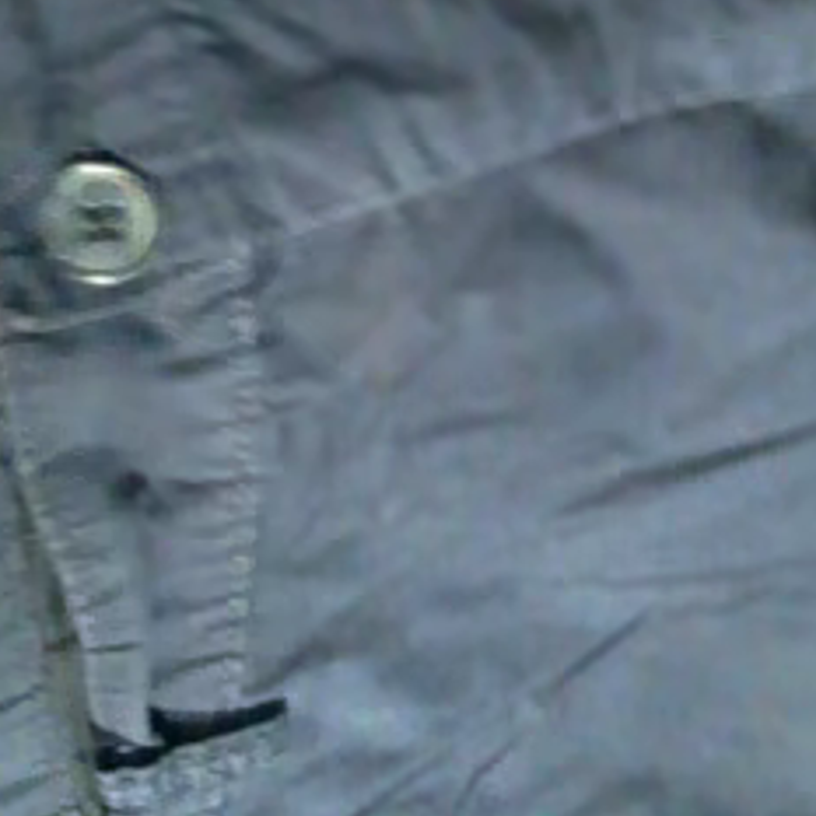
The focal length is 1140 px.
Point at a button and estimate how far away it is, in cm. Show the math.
Position in the image: (103, 218)
Endpoints: (79, 279), (117, 166)
Span in the image = sqrt((117 - 79)^2 + (279 - 166)^2) = 119 px
Real span: about 1.9 cm
Distance from the camera = focal length * real span / span in the image = 1140 * 1.9 / 119 = 18.2 cm
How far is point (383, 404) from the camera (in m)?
0.219
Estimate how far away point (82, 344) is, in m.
0.186
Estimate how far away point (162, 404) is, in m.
0.197
